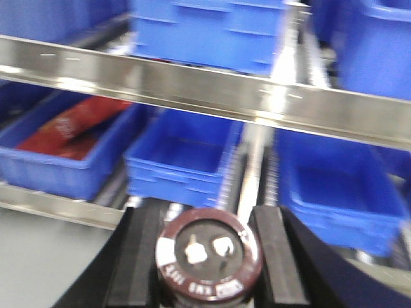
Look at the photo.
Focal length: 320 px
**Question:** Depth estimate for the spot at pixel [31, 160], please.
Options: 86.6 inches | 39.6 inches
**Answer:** 39.6 inches

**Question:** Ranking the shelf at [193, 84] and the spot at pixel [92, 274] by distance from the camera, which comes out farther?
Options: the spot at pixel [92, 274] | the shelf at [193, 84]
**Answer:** the shelf at [193, 84]

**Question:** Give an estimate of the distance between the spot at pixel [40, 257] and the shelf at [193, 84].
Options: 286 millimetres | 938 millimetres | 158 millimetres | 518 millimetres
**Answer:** 938 millimetres

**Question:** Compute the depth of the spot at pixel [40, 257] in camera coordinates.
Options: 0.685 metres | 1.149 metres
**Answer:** 1.149 metres

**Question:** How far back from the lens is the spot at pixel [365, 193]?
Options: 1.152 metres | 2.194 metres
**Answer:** 1.152 metres

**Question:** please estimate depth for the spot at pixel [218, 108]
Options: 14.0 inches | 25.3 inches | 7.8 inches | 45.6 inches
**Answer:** 25.3 inches

